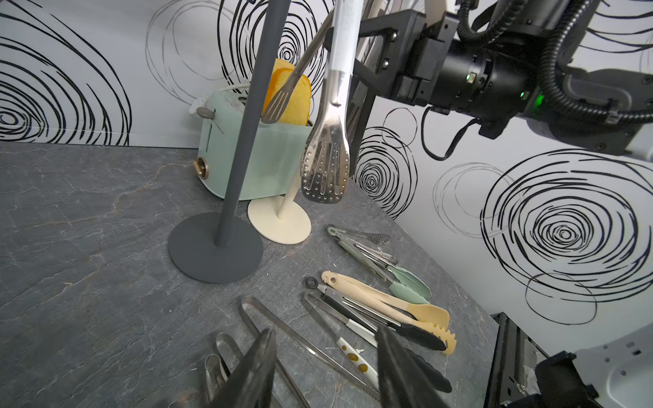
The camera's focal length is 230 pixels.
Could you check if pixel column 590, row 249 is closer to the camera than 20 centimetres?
No.
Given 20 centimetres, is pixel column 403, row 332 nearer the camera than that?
No.
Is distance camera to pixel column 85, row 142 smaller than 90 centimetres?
Yes.
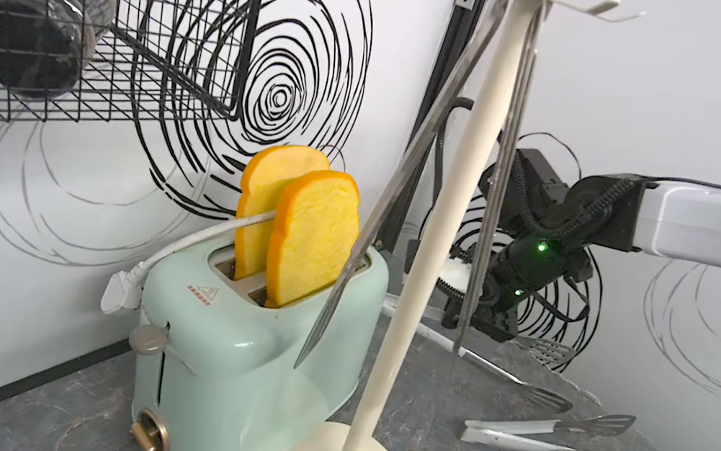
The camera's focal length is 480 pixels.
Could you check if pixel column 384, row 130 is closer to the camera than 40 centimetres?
No.
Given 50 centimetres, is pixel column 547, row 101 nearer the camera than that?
No.
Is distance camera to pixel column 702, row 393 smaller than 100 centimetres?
Yes.
